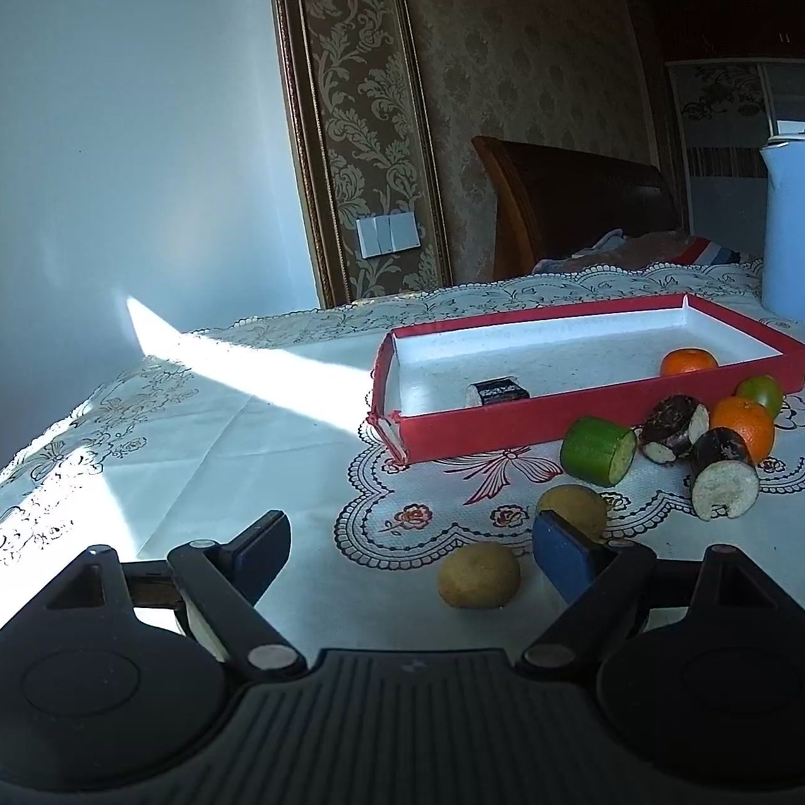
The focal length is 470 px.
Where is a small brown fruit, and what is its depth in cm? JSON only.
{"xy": [479, 575], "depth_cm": 15.9}
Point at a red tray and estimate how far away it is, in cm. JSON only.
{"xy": [544, 420], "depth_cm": 25.9}
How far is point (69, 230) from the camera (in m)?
0.641
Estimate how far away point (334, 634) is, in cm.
16.2
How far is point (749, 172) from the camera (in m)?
2.481
